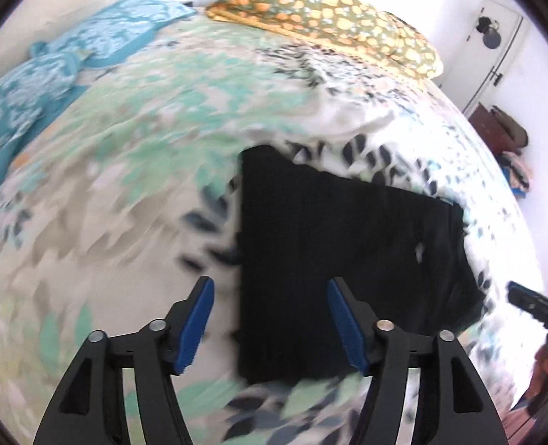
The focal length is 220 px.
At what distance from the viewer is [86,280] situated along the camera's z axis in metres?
0.14

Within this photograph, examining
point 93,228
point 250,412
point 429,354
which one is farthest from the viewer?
point 93,228

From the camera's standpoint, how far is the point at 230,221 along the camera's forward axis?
0.657 feet

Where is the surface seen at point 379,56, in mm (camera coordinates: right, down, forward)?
(395, -614, 596)

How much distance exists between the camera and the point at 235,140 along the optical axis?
0.26m

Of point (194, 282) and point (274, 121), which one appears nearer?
point (194, 282)

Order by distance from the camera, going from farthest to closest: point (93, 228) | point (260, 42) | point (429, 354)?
point (260, 42) → point (93, 228) → point (429, 354)

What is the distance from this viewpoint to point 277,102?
31.9 cm

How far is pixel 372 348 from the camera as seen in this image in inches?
2.54

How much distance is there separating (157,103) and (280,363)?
13.91 inches

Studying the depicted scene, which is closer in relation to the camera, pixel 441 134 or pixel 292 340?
pixel 292 340

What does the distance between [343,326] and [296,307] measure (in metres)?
0.07

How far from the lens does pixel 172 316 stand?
7.7cm

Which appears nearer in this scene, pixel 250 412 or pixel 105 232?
pixel 250 412

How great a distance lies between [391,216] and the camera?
219mm

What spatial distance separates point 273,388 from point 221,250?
11.9cm

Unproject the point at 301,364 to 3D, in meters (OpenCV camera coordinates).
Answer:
(0.021, 0.104, 0.141)

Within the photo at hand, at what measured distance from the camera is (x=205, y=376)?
12.4 cm

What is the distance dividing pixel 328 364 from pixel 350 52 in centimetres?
90.3

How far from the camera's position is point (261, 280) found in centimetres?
16.4

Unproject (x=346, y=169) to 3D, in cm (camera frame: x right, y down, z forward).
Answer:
(9.1, -6.7, 26.8)

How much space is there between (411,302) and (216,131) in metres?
0.29
